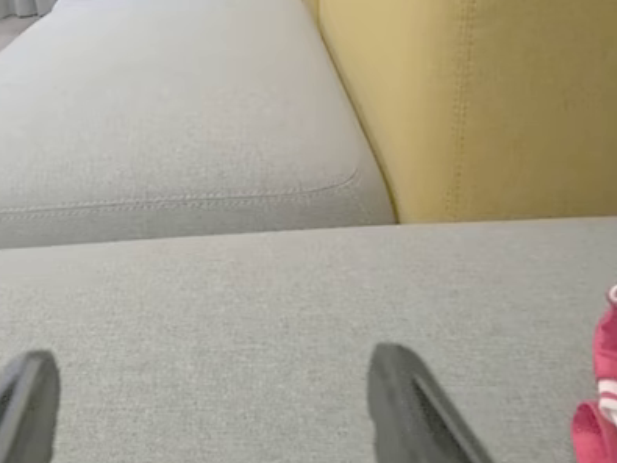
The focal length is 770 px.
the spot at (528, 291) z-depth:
43.5 centimetres
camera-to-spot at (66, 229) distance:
68.3 centimetres
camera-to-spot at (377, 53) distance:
85.9 centimetres
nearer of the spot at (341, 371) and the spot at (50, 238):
the spot at (341, 371)
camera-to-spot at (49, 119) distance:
80.4 centimetres
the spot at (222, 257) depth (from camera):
48.3 centimetres
